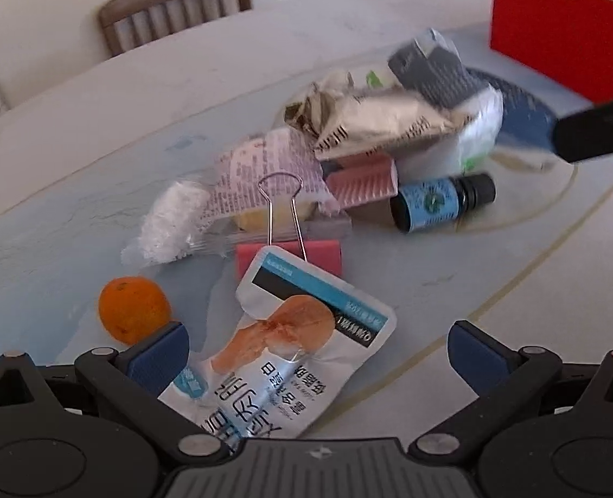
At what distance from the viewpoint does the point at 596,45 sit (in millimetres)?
264

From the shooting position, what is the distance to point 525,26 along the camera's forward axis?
327 millimetres

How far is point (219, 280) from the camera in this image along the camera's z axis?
0.22m

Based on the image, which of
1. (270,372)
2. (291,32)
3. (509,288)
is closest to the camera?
(270,372)

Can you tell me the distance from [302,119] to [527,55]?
0.926 feet

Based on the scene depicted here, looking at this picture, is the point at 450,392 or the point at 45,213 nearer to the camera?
the point at 450,392

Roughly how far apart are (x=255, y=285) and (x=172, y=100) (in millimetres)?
283

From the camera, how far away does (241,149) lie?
0.723ft

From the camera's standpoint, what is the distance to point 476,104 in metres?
0.22

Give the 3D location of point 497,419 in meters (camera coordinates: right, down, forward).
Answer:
(0.035, 0.032, 0.066)

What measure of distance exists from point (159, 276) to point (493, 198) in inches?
7.80

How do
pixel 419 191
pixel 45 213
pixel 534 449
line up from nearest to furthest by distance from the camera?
pixel 534 449 → pixel 419 191 → pixel 45 213

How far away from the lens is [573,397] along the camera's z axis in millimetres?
78

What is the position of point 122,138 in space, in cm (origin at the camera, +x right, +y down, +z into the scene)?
(-17.2, -10.1, 34.3)

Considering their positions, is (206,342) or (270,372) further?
(206,342)

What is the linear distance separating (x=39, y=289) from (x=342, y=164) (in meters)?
0.21

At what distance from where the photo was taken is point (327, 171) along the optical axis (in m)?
0.23

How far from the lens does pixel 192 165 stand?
296mm

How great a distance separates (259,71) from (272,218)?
0.855 feet

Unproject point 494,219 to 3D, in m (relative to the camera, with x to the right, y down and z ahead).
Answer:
(0.110, -0.016, 0.222)

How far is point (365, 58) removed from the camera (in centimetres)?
39.1

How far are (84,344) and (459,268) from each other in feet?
0.68

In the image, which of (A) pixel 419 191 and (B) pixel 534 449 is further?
(A) pixel 419 191
